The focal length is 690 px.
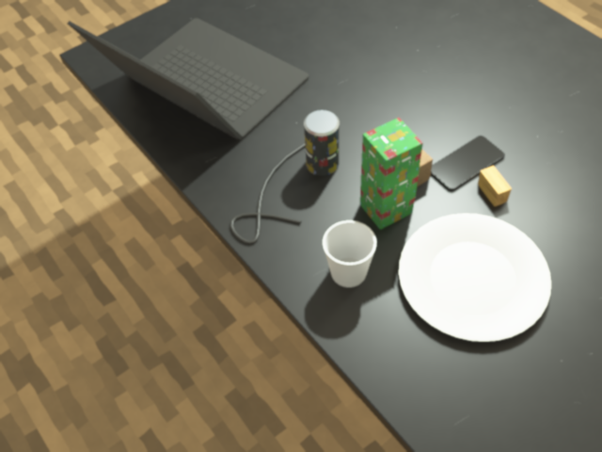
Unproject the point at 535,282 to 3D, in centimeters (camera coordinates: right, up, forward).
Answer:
(40.5, -9.8, 119.6)

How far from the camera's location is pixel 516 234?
1.253 meters

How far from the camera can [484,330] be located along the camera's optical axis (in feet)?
3.766

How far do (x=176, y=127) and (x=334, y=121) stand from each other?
372mm

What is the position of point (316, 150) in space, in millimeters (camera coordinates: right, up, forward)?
(29, 143, 1309)

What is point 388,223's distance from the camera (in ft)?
4.229

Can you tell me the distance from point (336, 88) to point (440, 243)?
0.457 metres

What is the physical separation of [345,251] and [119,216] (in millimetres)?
1436

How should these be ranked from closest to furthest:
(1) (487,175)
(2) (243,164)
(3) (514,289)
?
1. (3) (514,289)
2. (1) (487,175)
3. (2) (243,164)

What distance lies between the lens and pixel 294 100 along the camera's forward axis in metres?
1.500

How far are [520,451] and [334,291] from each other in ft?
1.290

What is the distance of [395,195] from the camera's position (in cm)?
122.9

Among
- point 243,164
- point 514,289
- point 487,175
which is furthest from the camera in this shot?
point 243,164

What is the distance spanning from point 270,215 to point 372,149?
259 mm

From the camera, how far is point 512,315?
116.3 cm

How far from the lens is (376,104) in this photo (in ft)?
4.864

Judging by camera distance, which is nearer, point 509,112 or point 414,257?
point 414,257

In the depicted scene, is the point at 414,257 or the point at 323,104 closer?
the point at 414,257

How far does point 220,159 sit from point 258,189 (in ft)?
0.373

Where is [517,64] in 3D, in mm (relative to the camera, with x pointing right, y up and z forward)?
(480, 357, 1535)

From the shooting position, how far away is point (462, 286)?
3.962 ft

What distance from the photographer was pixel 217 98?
4.908 feet
